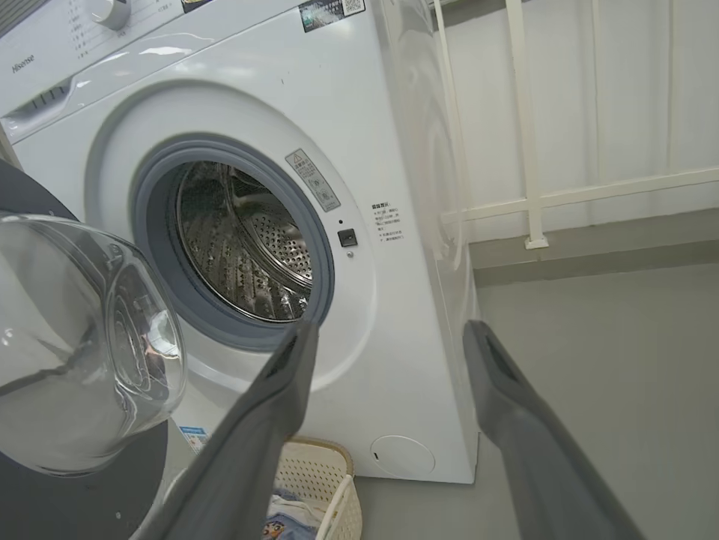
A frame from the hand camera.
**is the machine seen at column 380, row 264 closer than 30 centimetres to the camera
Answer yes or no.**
No

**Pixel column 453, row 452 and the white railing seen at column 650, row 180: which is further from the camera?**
white railing seen at column 650, row 180

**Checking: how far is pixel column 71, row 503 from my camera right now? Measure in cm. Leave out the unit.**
34.5

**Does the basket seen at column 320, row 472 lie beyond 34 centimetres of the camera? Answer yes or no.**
Yes

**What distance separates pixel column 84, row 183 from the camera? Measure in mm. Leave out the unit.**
529

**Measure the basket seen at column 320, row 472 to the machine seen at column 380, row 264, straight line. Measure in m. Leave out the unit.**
0.383

